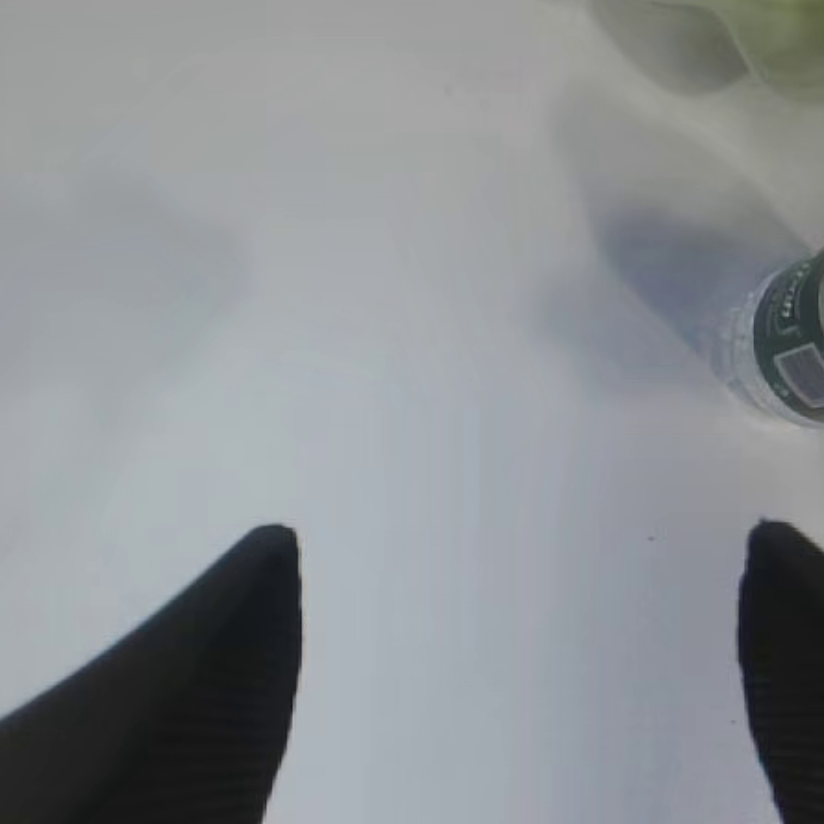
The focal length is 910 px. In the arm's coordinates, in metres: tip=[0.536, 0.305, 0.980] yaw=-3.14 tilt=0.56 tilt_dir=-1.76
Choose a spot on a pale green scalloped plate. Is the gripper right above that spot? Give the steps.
Pale green scalloped plate: at (802, 32)
Spot straight below the gripper: (443, 543)
Error right in the image ≈ 0.137 m
Error up in the image ≈ 0.201 m
Image right, in the arm's axes = (cos(yaw), sin(yaw)) = (cos(-3.14), sin(-3.14)) = (-1.000, -0.002)
Image up, in the arm's axes = (-sin(yaw), cos(yaw)) = (0.002, -1.000)
Move = error right × image right + error up × image up = 0.137 × (-1.000, -0.002) + 0.201 × (0.002, -1.000) = (-0.137, -0.201) m
Goal = tip + move = (0.536, 0.305) + (-0.137, -0.201) = (0.399, 0.104) m
Distance to move = √((-0.137)² + (-0.201)²) = 0.243 m
Lined up (within 0.02 m)? 0.243 ≥ 0.02, so no
